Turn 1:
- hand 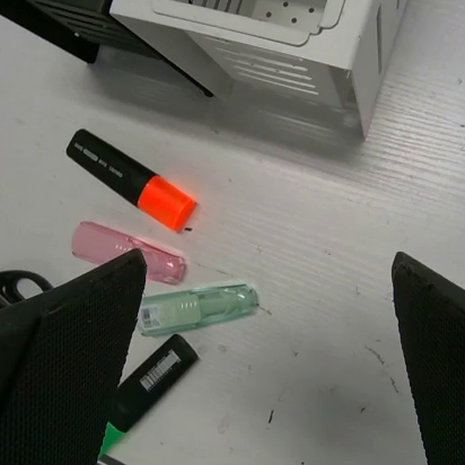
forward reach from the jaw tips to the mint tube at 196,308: 55 mm
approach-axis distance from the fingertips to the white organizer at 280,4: 194 mm
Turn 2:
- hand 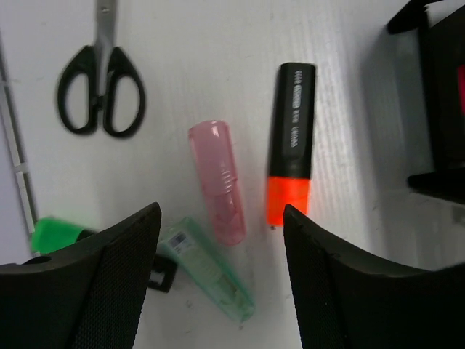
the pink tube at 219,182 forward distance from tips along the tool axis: 38 mm
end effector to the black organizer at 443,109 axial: 51 mm
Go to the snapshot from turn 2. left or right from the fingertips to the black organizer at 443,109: right
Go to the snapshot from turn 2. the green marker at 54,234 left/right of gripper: left
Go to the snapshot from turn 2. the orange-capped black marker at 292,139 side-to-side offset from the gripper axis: right 44 mm
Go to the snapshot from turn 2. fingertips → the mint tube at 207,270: 66 mm
